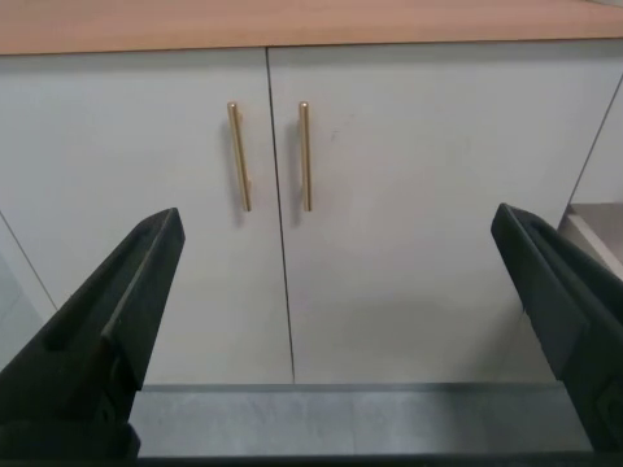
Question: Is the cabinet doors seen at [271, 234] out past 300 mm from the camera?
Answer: Yes

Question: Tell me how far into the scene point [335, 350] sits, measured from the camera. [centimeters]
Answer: I'd say 76.3 cm.

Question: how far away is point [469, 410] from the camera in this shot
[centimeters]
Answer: It's roughly 88.7 cm from the lens.

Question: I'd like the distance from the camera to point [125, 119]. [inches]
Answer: 18.7 in from the camera.

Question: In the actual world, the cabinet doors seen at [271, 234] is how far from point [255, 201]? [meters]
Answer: That's roughly 0.057 m.

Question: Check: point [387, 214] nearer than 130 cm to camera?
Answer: Yes

